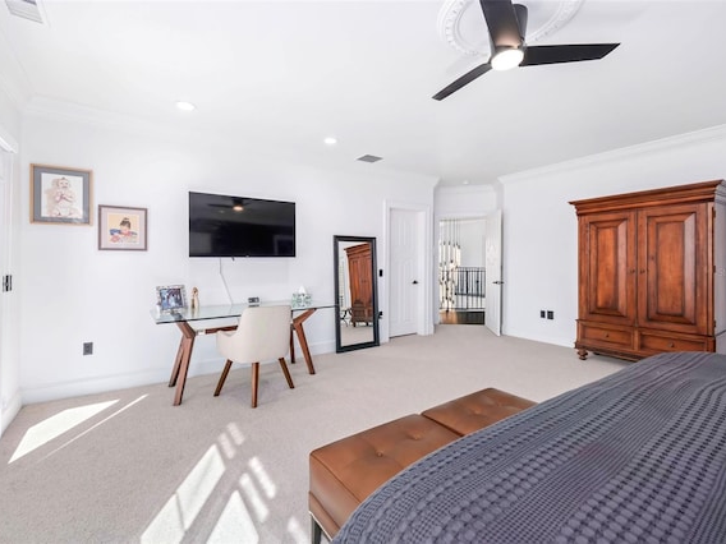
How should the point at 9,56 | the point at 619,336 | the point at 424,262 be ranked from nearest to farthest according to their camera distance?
the point at 9,56
the point at 619,336
the point at 424,262

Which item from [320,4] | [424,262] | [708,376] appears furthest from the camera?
[424,262]

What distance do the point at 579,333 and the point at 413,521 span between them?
14.3 ft

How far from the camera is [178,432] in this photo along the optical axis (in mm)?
2264

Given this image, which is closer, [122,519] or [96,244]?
[122,519]

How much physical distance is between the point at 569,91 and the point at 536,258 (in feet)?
9.20

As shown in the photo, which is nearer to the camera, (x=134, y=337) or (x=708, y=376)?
(x=708, y=376)

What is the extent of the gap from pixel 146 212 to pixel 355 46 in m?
2.41

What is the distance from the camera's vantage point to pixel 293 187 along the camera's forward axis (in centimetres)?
407

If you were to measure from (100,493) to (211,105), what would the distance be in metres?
2.75

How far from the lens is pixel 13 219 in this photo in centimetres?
250

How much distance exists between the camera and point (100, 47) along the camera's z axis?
2062 mm

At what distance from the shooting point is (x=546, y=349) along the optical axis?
4.56m

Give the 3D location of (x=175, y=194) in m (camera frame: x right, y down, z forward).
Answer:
(-1.86, -0.77, 3.33)

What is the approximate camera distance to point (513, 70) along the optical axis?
243 cm

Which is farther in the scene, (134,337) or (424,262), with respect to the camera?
(424,262)

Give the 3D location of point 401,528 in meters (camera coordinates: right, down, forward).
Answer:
(0.07, 0.49, 0.65)

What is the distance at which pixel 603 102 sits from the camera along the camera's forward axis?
2.93m

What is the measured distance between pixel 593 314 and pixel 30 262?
18.4 feet

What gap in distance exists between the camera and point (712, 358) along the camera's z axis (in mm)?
1716

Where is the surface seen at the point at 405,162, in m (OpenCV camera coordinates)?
(0.56, -1.44, 4.52)

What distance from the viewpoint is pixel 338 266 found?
4.39m

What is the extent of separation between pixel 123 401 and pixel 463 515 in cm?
305
